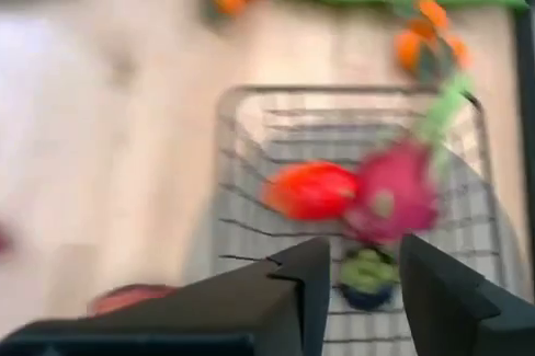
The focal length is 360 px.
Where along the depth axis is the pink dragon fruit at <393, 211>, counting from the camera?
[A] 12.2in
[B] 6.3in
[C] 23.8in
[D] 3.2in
[A]

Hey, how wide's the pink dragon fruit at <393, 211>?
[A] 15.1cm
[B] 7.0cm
[B]

